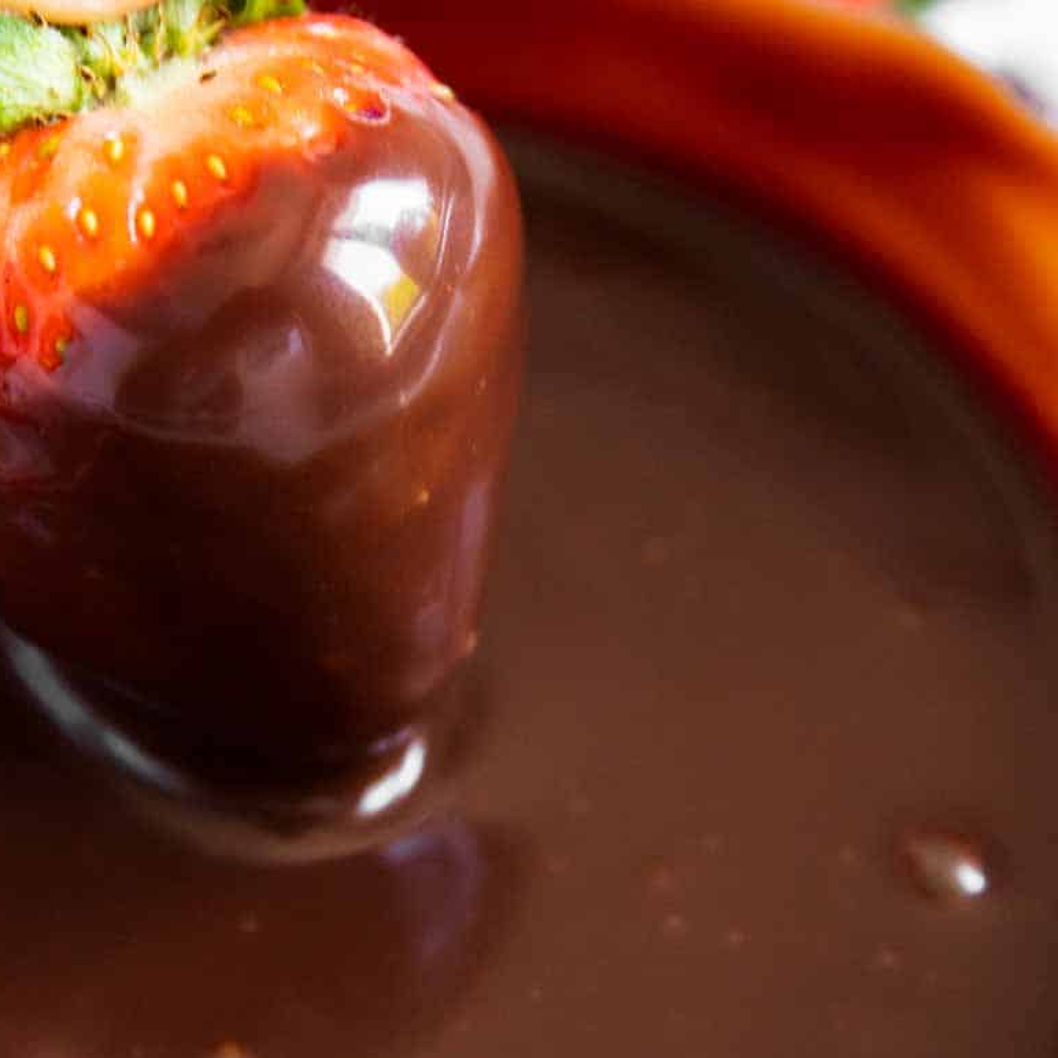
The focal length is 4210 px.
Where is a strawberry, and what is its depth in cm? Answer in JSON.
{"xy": [193, 355], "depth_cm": 21.3}
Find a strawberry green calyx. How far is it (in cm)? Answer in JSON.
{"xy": [43, 56], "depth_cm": 21.4}
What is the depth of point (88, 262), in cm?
21.3
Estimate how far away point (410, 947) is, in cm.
23.7
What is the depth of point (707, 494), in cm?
26.3
